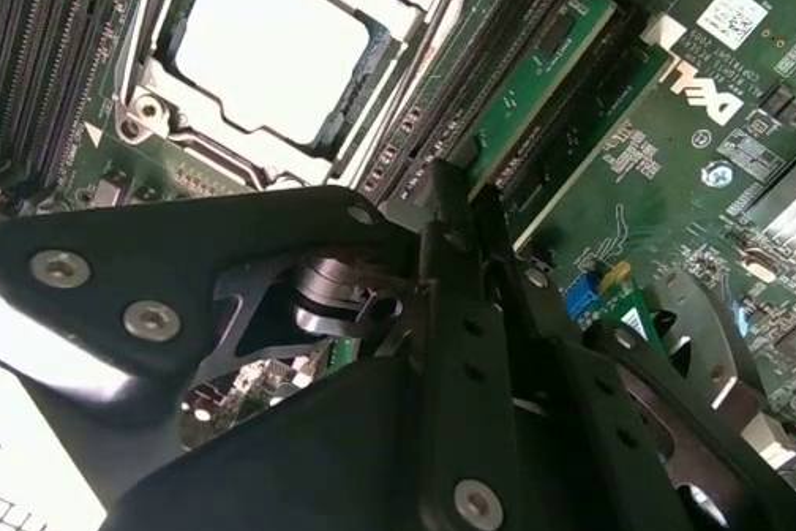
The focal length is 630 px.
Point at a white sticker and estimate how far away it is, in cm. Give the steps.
Pixel: (733, 16)
Edges: (711, 1), (750, 31)
Size in pixels = sqrt((750 - 711)^2 + (31 - 1)^2) = 49 px
True size: about 1.3 cm
Distance from the camera = focal length * true size / size in pixels = 630 * 1.3 / 49 = 16.7 cm
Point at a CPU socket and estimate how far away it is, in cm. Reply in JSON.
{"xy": [294, 16], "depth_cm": 15.9}
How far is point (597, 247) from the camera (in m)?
0.189
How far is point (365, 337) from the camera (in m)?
0.115
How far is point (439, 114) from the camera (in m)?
0.172
